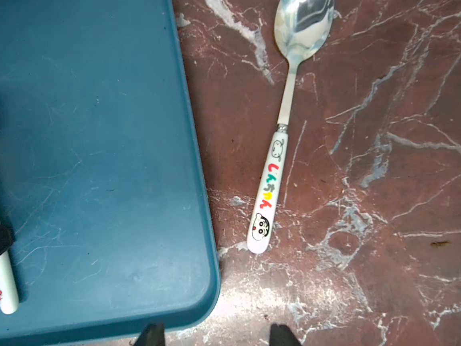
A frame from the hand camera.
Checking: how far is the cartoon-handled spoon at (269, 180) from my camera right now? -> About 18.9 cm from the camera.
Verify: TCP axis passes within 1.6 cm of the cartoon-handled spoon at (269, 180). -> nope
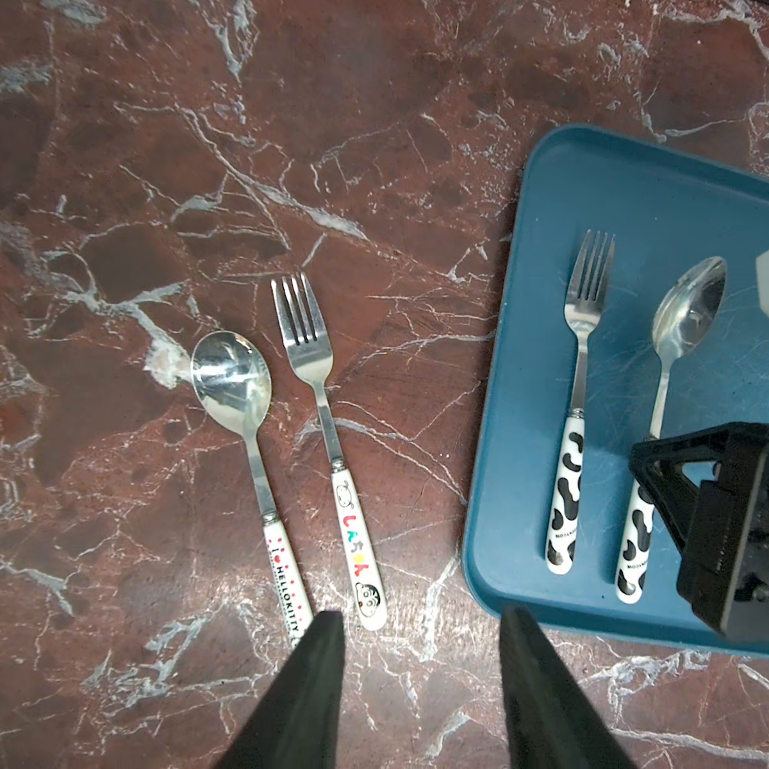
Checking: how far is the Hello Kitty spoon from my camera right now? -> About 21.2 cm from the camera.
